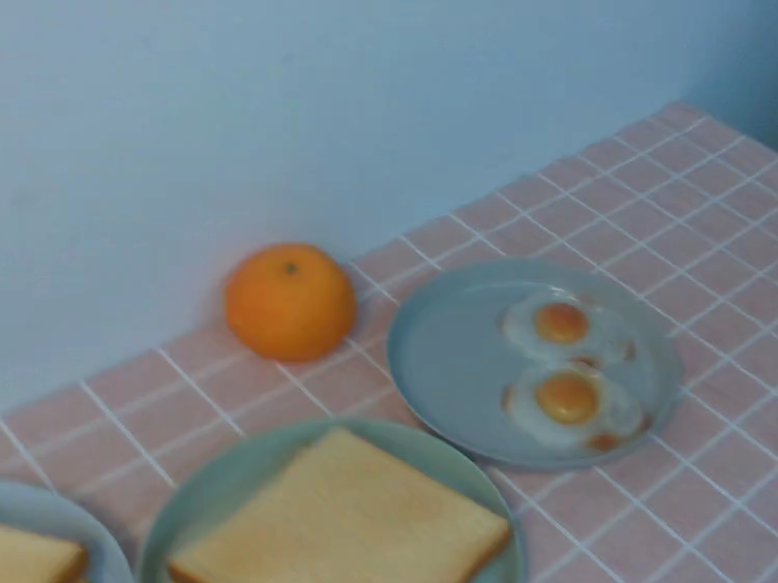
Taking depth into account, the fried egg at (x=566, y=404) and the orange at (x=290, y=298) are 19.6 centimetres apart.
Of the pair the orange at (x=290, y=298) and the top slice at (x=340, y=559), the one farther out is the orange.
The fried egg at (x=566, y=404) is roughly 8.6 centimetres across.
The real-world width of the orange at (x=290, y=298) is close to 8.3 centimetres.
